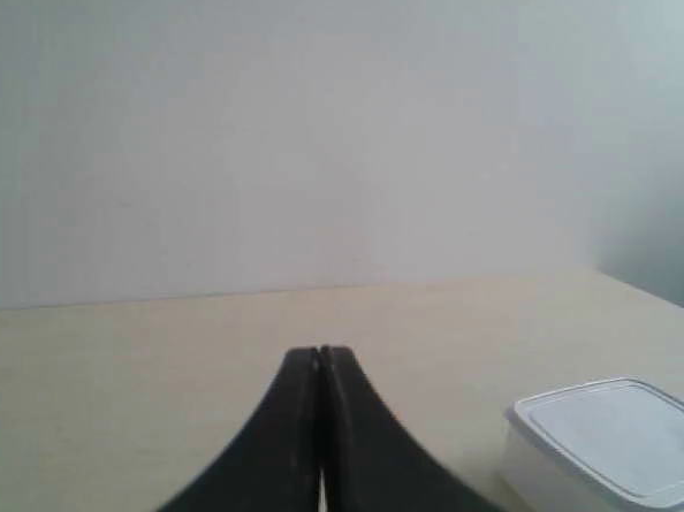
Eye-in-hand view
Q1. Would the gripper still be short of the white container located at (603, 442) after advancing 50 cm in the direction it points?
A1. no

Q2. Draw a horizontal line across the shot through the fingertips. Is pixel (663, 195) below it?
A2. no

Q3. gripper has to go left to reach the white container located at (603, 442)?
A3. no

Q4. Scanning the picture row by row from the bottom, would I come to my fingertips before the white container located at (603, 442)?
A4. no

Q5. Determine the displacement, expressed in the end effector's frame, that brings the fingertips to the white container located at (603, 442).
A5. right: 21.8 cm, down: 22.5 cm, forward: 25.1 cm

